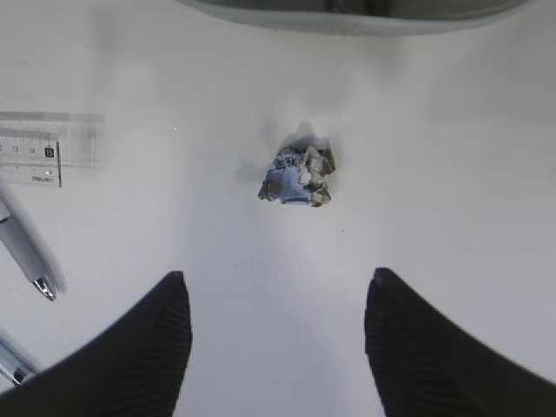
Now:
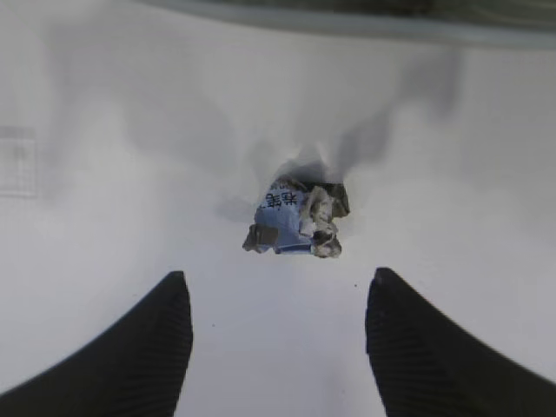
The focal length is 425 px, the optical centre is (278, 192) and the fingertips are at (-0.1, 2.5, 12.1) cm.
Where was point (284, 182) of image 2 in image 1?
[287, 149]
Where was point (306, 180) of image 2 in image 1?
[303, 149]
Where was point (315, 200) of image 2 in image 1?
[309, 156]
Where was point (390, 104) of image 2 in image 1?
[354, 78]
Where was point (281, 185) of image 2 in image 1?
[285, 151]
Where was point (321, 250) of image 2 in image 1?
[315, 196]
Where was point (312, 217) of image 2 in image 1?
[307, 169]
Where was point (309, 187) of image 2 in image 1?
[305, 149]
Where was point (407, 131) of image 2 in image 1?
[369, 98]
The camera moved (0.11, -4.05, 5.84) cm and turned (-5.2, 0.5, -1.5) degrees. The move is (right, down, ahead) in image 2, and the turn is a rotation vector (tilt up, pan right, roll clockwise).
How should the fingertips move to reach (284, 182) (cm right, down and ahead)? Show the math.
Same point in image 1: (287, 149)
Lens distortion: small
Corrected for the turn = (287, 149) rotated by (5.2, -0.5, 1.5) degrees = (285, 110)
Shift in y = 110 - 182 = -72 px
Pixels from centre = 110 - 192 = -82 px
Depth = (focal length * move down - pixels from centre * move ahead) / shift = (425 * (-4.05) - (-82) * 5.84) / (-72) = (-1721.25 - (-478.88)) / (-72) = -1242.37 / (-72) = 17.3 cm
Right of the camera = (x - centre x) * depth / focal length = (284 - 278) * 17.3 / 425 = 0.2 cm
Down from the camera = (y - centre y) * depth / focal length = (182 - 192) * 17.3 / 425 = -0.4 cm
Offset = (right, down, depth) - fingertips = (0.2, -0.4, 17.3) - (-0.1, 2.5, 12.1) = (0.3, -2.9, 5.2) cm
Between the fingers? no
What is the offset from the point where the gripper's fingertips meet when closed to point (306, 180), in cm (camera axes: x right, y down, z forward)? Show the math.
Same point in image 1: (303, 149)
Lens distortion: small
Corrected for the turn = (303, 149) rotated by (5.2, -0.5, 1.5) degrees = (301, 110)
Shift in y = 110 - 180 = -70 px
Pixels from centre = 110 - 192 = -82 px
Depth = (focal length * move down - pixels from centre * move ahead) / shift = (425 * (-4.05) - (-82) * 5.84) / (-70) = (-1721.25 - (-478.88)) / (-70) = -1242.37 / (-70) = 17.7 cm
Right of the camera = (x - centre x) * depth / focal length = (306 - 278) * 17.7 / 425 = 1.2 cm
Down from the camera = (y - centre y) * depth / focal length = (180 - 192) * 17.7 / 425 = -0.5 cm
Offset = (right, down, depth) - fingertips = (1.2, -0.5, 17.7) - (-0.1, 2.5, 12.1) = (1.3, -3.0, 5.6) cm
Between the fingers? no
